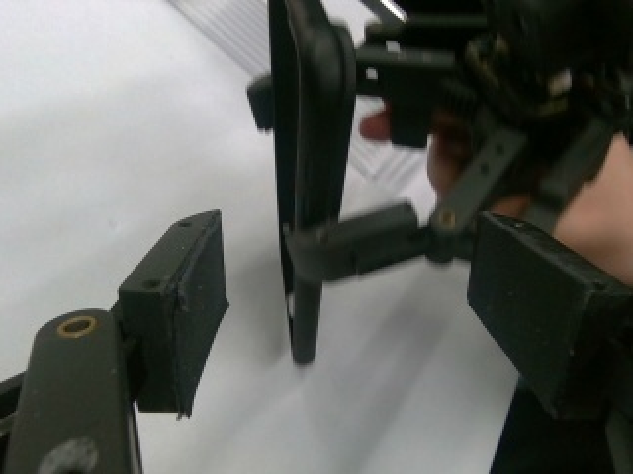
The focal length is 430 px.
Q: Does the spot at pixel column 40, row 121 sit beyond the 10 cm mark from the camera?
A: yes
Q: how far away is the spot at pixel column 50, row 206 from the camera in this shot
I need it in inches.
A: Around 8.5 in.
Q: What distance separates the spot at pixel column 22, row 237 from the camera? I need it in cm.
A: About 20.2 cm.
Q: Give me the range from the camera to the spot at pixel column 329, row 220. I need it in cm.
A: It's about 14.1 cm away.
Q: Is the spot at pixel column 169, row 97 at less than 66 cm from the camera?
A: yes
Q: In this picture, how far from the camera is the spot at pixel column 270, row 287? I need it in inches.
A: Maybe 9.8 in.
